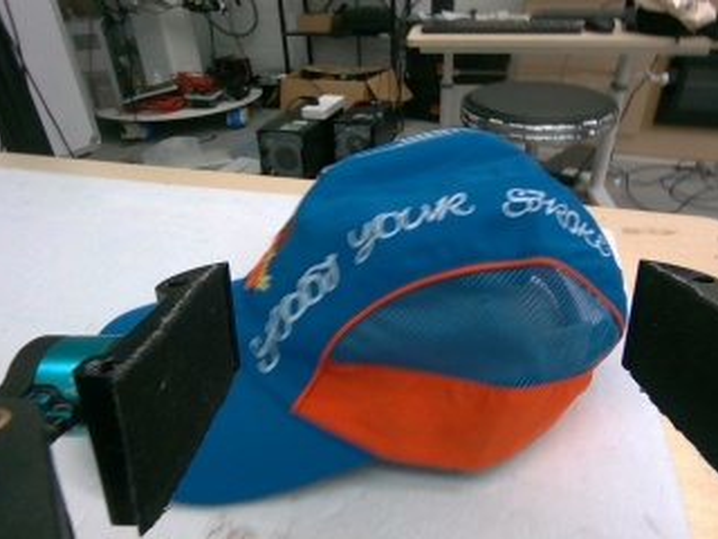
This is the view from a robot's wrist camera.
Input: Point to the cap, then give the depth in centimeters. Not visible? Then just say "none".
Output: (431, 313), 18 cm
Input: Camera-to-surface at (93, 499) range?
Output: 20 cm
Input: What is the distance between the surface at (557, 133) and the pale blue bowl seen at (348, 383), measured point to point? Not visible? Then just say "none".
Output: none
Input: Which one is more distant from the lens: the surface at (393, 317) or the surface at (683, 169)?
Output: The surface at (683, 169)
